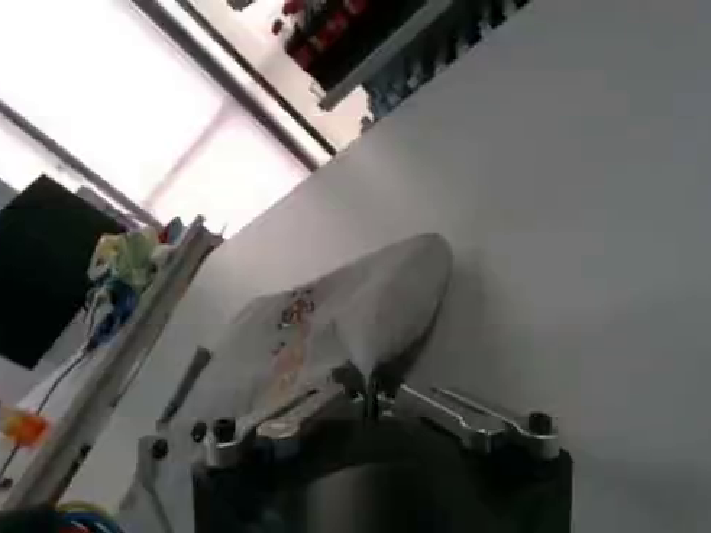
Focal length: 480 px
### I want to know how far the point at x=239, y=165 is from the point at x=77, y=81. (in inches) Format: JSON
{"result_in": 35}

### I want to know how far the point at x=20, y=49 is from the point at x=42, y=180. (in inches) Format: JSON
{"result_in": 53}

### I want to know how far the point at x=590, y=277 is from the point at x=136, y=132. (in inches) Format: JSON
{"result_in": 109}

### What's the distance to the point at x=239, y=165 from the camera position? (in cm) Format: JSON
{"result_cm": 255}

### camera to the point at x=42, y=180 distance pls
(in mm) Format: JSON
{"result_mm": 1471}

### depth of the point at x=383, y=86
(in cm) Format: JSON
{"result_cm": 158}

